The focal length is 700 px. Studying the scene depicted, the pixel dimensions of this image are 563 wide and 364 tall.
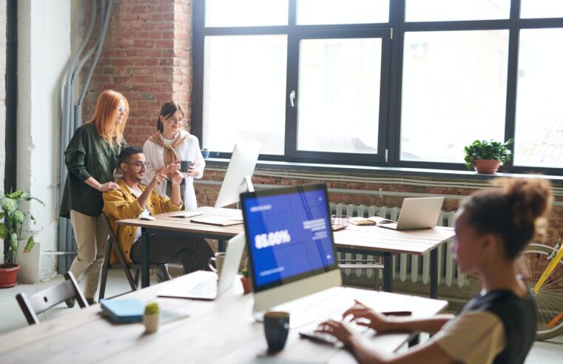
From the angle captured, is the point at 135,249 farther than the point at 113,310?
Yes

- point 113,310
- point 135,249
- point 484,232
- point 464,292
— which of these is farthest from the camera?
point 464,292

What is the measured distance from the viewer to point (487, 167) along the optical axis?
17.8ft

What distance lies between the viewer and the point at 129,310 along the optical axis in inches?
94.7

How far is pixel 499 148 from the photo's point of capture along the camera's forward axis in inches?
213

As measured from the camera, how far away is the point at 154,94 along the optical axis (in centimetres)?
643

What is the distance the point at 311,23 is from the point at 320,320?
4.25 metres

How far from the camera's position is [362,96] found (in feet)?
20.0

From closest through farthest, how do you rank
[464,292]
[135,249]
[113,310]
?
[113,310]
[135,249]
[464,292]

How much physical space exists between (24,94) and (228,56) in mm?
1860

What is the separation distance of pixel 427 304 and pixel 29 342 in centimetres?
145

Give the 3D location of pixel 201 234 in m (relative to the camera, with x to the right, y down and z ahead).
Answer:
(-0.47, 0.31, 4.18)

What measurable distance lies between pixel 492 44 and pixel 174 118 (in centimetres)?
262

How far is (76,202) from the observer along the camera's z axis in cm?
506

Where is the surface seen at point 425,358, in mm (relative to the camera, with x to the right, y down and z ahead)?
(369, 454, 1810)

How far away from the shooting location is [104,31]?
252 inches

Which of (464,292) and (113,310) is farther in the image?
(464,292)

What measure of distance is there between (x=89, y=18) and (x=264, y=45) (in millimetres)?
1660

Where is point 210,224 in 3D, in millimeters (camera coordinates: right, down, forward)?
(-441, 264, 4371)

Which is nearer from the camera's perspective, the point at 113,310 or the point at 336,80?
the point at 113,310

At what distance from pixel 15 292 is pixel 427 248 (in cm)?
353

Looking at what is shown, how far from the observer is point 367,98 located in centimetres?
609

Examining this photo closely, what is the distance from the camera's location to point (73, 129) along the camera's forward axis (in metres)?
6.26
